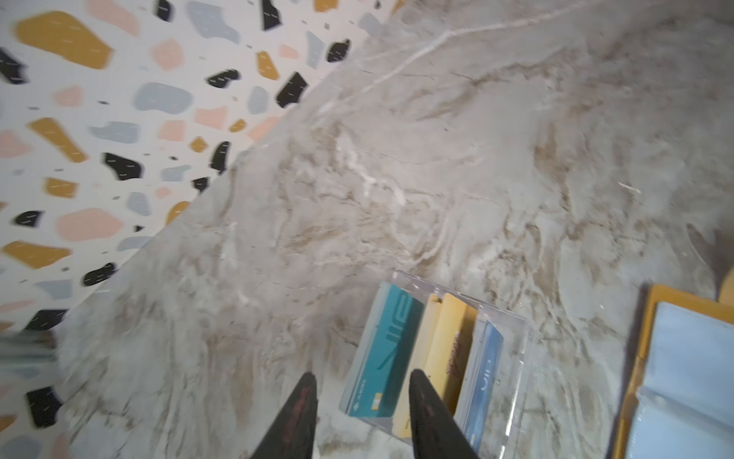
### Find the real distance, not the image one, between the surface at (647, 297) and the surface at (524, 134). Answer in inches. Round it.
Around 7 inches.

### Find the distance between the surface at (556, 224) and the camera. Answer in inches. Round it.
It's roughly 10 inches from the lens.

### I want to know how far the surface at (499, 346) is from the camera. Answer in inches. Round it.
Around 8 inches.

### I want to know how far the surface at (528, 82) is from the camera. Answer in inches. Round it.
Close to 12 inches.

### How far does the surface at (556, 224) sit from the surface at (499, 346) (inches)? Round it.
I get 5 inches.

### By what amount is the surface at (401, 61) deeper than the surface at (647, 297) (inches)? Round it.
It's 7 inches farther away.

